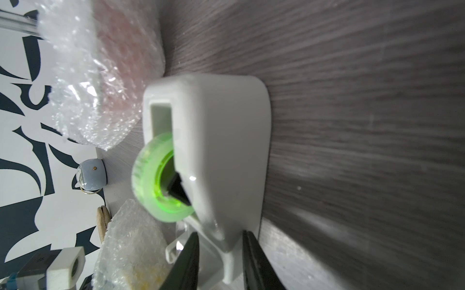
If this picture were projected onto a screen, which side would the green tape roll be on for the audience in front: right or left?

left

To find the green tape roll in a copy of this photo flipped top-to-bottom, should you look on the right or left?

left

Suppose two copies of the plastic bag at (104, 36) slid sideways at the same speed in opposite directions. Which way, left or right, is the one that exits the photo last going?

right

